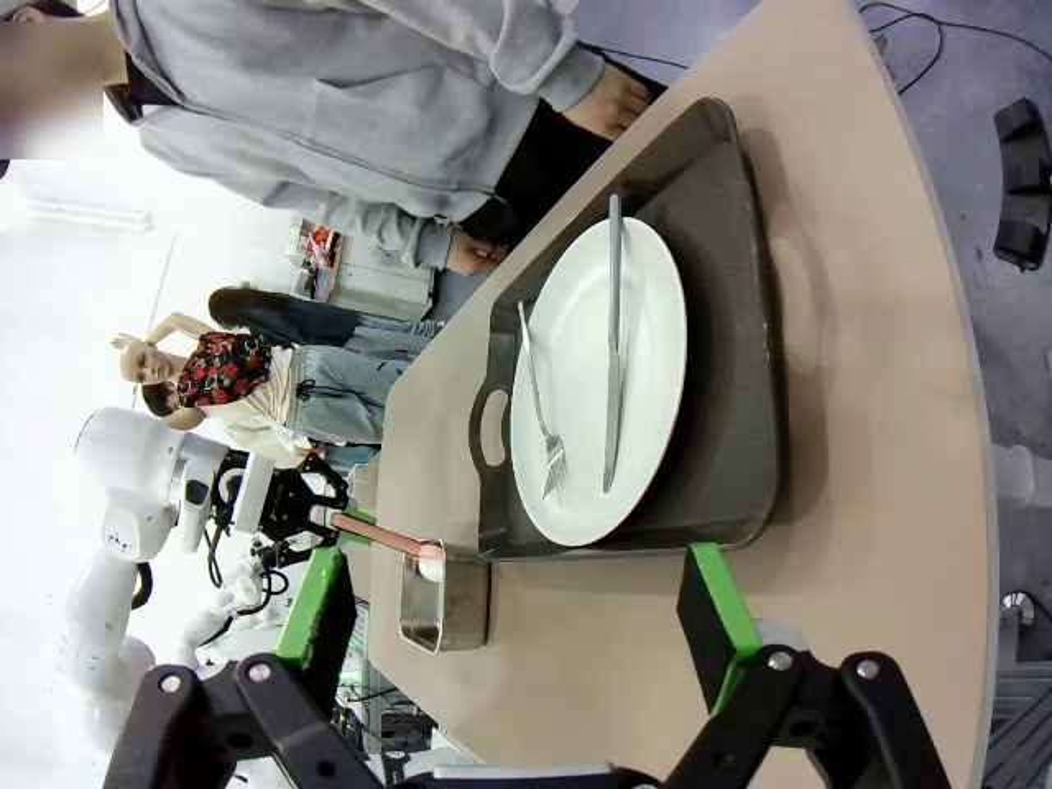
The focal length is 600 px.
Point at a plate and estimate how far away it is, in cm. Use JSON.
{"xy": [579, 513], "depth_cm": 44.4}
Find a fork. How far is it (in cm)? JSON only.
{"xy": [553, 444], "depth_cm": 50.6}
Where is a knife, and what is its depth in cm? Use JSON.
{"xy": [615, 201], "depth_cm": 43.1}
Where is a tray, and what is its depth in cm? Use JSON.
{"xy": [687, 184], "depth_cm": 40.1}
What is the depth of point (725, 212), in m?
0.361
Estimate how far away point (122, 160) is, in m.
4.034
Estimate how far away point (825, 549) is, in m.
0.259
